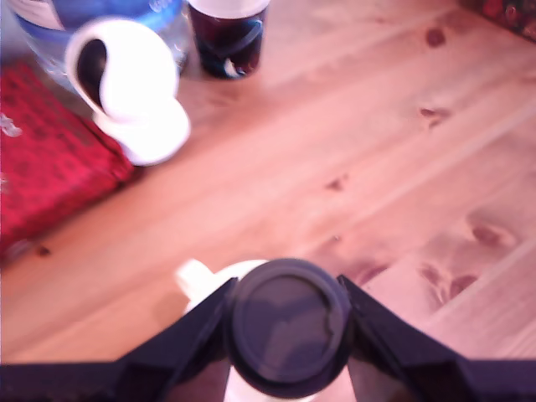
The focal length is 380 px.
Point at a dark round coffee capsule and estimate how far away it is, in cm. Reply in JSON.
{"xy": [287, 335], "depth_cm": 9.3}
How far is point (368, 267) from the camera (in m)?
0.306
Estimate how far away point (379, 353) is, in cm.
8.2
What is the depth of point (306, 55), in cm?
44.7
